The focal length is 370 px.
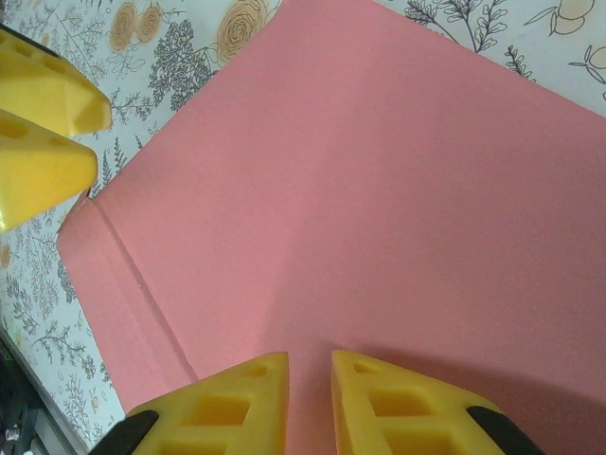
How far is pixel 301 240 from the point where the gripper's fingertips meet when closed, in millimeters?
37

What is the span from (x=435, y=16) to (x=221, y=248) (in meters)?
0.122

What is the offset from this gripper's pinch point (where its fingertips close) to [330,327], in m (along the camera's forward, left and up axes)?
(0.007, -0.006, 0.008)

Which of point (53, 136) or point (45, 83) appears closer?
point (53, 136)

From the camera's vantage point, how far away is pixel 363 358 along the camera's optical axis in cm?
8.4

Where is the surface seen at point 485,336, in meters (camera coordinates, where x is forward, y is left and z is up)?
(0.084, -0.041, -0.025)

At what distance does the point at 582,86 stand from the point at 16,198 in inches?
7.39

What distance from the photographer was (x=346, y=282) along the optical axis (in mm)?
103

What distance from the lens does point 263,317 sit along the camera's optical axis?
0.360 feet

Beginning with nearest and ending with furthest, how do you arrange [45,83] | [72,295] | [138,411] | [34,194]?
[138,411]
[34,194]
[45,83]
[72,295]

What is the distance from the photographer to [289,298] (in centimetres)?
10.8

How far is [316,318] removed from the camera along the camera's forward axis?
10.3 cm

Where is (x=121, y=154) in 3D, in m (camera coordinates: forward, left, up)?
(0.280, 0.140, 0.055)

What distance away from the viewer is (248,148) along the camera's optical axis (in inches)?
5.29

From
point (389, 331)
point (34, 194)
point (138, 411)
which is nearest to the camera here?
point (138, 411)

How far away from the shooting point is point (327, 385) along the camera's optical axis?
95 mm

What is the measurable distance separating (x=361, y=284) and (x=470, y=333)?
0.029 metres

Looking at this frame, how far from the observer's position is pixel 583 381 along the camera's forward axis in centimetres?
7.5

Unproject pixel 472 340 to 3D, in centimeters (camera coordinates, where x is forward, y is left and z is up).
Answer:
(8.5, -3.8, -2.6)

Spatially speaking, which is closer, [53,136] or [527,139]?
[527,139]

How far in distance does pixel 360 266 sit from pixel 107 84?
0.299 m

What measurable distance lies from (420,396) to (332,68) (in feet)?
0.359

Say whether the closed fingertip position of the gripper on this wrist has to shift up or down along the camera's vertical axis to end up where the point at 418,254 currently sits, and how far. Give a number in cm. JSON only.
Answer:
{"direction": "up", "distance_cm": 2.8}

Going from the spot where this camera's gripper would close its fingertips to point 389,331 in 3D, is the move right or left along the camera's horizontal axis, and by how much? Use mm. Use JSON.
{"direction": "right", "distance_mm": 20}

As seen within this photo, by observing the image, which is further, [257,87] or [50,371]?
[50,371]

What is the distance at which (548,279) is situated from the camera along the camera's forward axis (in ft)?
0.273
